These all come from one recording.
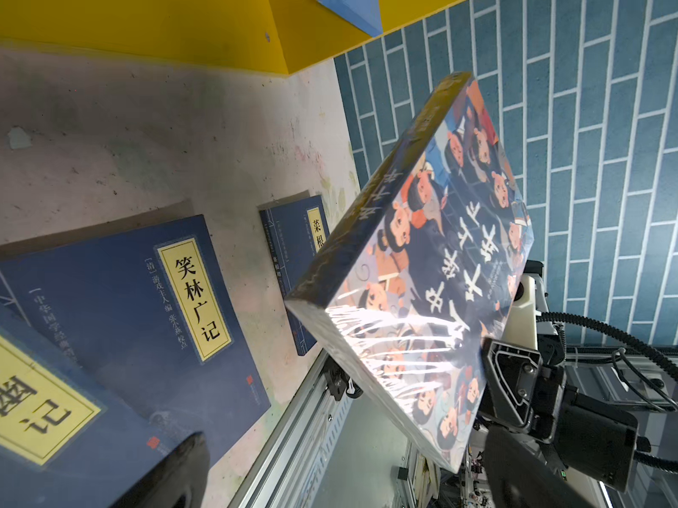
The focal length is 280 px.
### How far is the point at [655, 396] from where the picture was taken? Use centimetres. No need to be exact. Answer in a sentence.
It's 59 centimeters away.

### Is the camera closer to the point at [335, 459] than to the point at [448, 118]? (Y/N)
N

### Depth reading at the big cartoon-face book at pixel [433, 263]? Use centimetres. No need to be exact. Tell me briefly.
19 centimeters from the camera.

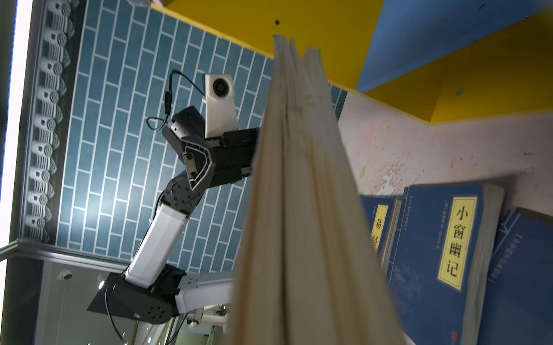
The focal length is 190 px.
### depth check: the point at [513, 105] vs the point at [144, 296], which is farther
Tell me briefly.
Probably the point at [144, 296].

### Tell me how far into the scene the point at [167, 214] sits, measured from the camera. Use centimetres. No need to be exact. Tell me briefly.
About 33 centimeters.

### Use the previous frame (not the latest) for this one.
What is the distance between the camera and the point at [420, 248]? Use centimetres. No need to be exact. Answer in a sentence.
I'd estimate 18 centimeters.

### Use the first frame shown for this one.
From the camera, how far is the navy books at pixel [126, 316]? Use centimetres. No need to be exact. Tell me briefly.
Roughly 19 centimeters from the viewpoint.

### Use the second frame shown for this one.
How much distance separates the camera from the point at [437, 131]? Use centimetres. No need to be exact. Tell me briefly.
Roughly 30 centimeters from the viewpoint.

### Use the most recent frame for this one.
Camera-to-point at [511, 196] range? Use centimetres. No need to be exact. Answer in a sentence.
It's about 20 centimeters away.

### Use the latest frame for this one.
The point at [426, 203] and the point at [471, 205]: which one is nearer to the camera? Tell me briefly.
the point at [471, 205]

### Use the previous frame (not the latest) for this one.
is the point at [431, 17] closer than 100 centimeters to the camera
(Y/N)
Y

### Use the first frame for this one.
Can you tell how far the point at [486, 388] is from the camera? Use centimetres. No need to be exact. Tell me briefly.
Somewhere near 23 centimeters.

